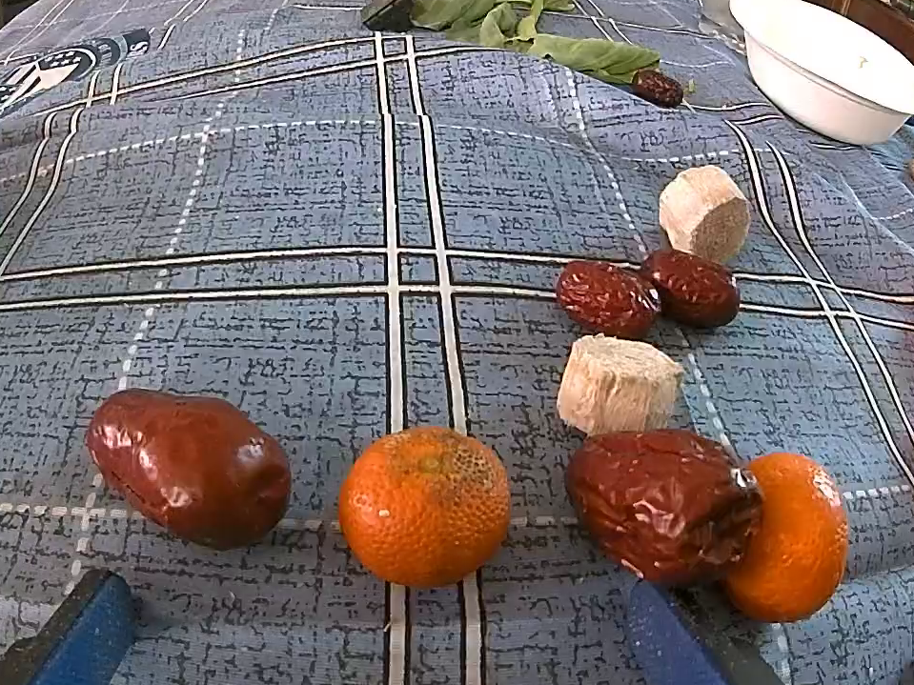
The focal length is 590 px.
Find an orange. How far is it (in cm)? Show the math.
Location: (424, 504)
Edge pixels: (339, 507), (509, 507)
Size in the image = 509 − 339 = 170 px
Physical size ≈ 3.0 cm
Depth = focal length × physical size / size in the image = 590 × 3.0 / 170 = 10.4 cm
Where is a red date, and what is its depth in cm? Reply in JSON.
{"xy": [668, 504], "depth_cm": 8.9}
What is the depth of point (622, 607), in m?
0.109
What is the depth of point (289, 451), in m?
0.133
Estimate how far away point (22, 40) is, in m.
0.357
